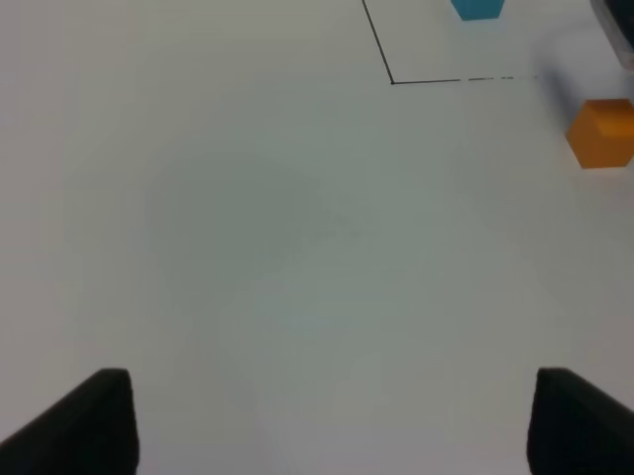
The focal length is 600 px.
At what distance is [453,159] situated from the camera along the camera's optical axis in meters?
0.464

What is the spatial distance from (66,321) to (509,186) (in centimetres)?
31.8

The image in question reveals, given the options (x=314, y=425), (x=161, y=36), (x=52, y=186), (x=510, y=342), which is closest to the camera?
(x=314, y=425)

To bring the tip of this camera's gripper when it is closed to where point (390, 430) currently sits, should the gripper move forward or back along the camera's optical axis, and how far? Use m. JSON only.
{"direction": "forward", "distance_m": 0.209}

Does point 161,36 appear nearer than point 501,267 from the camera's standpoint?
No

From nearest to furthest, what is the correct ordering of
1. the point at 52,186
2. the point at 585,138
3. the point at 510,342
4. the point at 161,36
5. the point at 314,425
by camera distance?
the point at 314,425 → the point at 510,342 → the point at 52,186 → the point at 585,138 → the point at 161,36

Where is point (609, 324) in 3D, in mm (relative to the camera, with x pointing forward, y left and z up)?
(389, -184, -53)

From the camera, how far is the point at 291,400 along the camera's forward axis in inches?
13.30

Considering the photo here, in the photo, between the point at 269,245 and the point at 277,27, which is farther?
the point at 277,27

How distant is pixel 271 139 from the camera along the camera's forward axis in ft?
1.509

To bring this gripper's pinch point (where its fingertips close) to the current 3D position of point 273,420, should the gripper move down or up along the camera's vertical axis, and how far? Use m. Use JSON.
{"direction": "down", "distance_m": 0.068}

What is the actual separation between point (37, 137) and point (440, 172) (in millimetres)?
297

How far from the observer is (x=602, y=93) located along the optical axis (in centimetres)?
52.7

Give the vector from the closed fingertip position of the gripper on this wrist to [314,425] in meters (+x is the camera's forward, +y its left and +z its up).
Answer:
(0.207, 0.008, -0.071)

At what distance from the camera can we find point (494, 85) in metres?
0.521

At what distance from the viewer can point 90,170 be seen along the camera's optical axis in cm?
42.4

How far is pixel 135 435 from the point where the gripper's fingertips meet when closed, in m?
0.044

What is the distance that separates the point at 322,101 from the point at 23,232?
0.243 metres

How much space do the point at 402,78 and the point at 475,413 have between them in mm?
294

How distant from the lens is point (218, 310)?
367 mm

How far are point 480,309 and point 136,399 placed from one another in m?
0.215

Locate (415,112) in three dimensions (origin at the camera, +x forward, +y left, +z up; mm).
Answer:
(493, -76, 106)

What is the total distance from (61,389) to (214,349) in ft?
0.271

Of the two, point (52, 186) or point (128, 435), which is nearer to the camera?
point (128, 435)

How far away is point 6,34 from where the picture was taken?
1.657 ft

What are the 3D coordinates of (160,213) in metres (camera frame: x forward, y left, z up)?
(0.408, 0.109, 0.019)

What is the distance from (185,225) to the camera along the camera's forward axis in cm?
40.4
